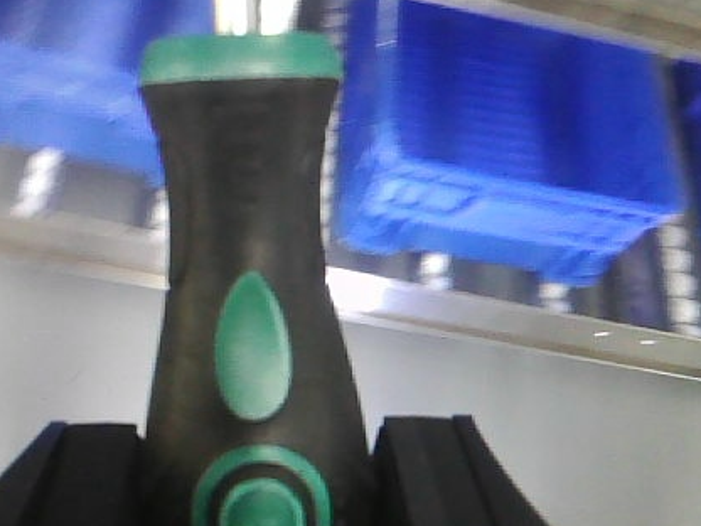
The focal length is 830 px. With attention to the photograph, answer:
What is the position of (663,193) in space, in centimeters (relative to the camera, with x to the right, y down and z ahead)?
(33.8, -7.6, 95.3)

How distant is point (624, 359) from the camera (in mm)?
1121

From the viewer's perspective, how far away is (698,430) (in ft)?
3.839

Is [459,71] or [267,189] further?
[459,71]

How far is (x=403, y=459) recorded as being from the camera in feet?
0.342

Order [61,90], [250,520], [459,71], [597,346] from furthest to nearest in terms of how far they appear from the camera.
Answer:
[597,346] > [459,71] > [61,90] > [250,520]

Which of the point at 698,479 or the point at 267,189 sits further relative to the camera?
the point at 698,479

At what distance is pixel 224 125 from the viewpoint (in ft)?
0.340

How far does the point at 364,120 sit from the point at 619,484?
0.577 metres

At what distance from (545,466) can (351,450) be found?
3.483ft

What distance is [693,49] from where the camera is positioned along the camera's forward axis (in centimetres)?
47.7

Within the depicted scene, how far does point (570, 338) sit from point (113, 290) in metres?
0.585

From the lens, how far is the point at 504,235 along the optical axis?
106.0 cm

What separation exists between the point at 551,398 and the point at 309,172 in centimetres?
108.2

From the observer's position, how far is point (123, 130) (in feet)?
3.129

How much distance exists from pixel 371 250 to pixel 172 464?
3.258ft

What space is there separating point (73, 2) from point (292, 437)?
0.980m

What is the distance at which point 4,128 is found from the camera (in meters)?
0.977

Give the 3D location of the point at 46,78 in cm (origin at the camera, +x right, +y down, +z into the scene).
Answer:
(-32.8, -20.0, 87.3)

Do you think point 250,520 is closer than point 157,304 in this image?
Yes

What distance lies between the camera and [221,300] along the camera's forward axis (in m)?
0.102

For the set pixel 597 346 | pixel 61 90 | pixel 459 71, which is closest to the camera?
pixel 61 90

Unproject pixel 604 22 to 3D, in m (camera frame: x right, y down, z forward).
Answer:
(0.132, -0.126, 0.456)
